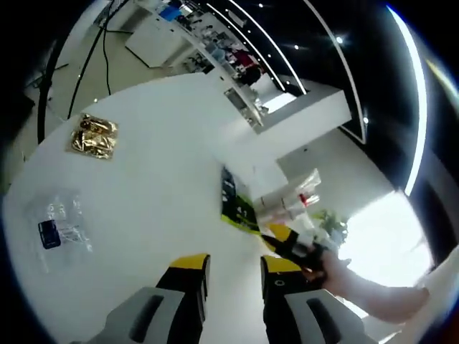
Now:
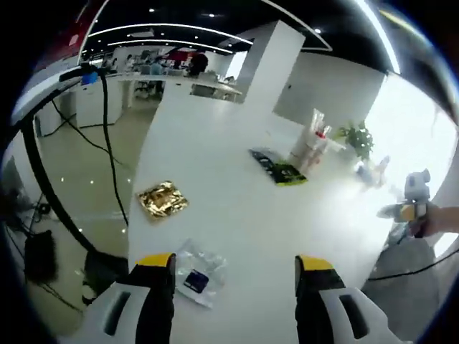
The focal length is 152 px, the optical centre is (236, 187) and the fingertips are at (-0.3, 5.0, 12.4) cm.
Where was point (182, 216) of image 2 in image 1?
[95, 164]
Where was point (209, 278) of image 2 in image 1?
[61, 243]
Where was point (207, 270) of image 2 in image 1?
[63, 234]
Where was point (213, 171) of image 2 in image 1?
[167, 153]
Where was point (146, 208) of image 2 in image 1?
[77, 130]
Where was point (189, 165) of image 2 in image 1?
[152, 130]
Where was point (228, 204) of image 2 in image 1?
[148, 192]
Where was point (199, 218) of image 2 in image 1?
[106, 180]
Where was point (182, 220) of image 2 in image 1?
[92, 168]
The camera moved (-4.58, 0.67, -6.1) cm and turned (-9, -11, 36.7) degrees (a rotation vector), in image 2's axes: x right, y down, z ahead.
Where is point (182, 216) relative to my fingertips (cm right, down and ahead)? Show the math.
Match in image 1: (95, 164)
Lens distortion: too large to triangulate
Depth ~ 19.5 cm
Right of the camera ~ -7.4 cm
Down from the camera ~ 4.0 cm
Offset = (right, down, depth) - fingertips = (-7.4, 4.0, 19.5) - (-0.3, 5.0, 12.4) = (-7.1, -1.0, 7.1) cm
If I closed now, would that point be between the fingertips? no
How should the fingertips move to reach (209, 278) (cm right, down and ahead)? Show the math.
Match in image 1: (61, 243)
Lens distortion: too large to triangulate
Depth ~ 14.5 cm
Right of the camera ~ -3.0 cm
Down from the camera ~ 10.1 cm
Offset = (right, down, depth) - fingertips = (-3.0, 10.1, 14.5) - (-0.3, 5.0, 12.4) = (-2.7, 5.1, 2.1) cm
If I closed now, would that point be between the fingertips? no
